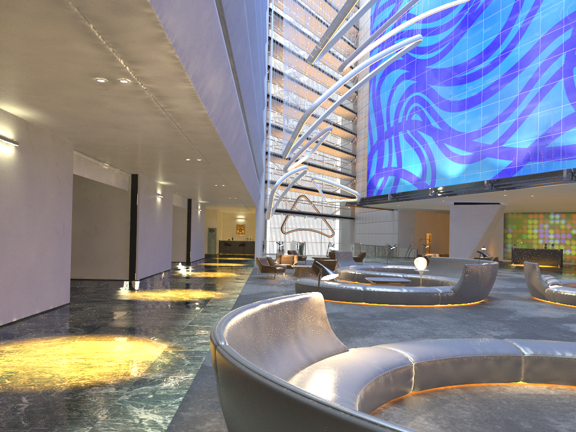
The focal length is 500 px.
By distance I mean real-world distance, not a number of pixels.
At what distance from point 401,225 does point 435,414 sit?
4369 cm

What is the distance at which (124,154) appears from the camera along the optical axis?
12266 mm

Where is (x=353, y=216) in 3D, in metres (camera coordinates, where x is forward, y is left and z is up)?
(61.07, -8.03, 2.05)

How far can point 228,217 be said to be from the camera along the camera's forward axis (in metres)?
43.7

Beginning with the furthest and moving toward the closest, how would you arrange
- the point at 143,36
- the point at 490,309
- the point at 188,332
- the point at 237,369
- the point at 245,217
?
the point at 245,217
the point at 490,309
the point at 188,332
the point at 143,36
the point at 237,369

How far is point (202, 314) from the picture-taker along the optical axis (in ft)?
31.5

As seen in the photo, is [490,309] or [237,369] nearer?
[237,369]

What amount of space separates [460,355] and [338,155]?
56506 millimetres

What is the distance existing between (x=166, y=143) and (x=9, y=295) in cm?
428

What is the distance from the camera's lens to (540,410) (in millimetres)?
4553

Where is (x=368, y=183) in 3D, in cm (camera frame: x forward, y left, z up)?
(4216, -678, 422)

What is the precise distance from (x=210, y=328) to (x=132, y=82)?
4009mm

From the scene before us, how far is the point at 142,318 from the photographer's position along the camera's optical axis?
9.07 m

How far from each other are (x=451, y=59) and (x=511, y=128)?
7.55 metres

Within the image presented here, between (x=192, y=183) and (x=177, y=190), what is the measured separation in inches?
143

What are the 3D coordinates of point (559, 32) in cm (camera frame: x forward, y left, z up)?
(2414, -1314, 972)

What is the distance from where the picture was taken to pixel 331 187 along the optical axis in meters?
55.8

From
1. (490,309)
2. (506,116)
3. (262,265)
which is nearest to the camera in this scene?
(490,309)

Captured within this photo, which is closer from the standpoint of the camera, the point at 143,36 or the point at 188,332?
the point at 143,36

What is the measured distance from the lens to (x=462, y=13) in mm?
30998

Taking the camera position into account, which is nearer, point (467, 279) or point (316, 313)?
point (316, 313)

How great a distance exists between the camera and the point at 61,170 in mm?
10067

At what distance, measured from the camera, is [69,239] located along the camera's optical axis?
34.7 ft
